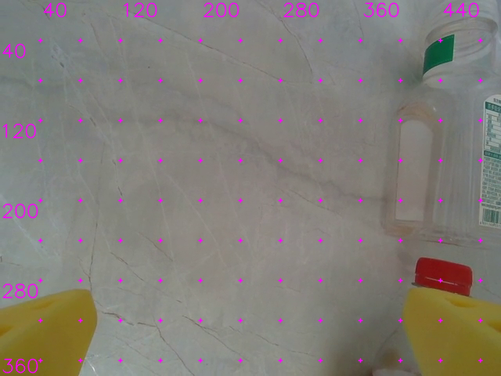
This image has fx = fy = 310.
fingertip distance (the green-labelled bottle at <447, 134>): 6.2 inches.
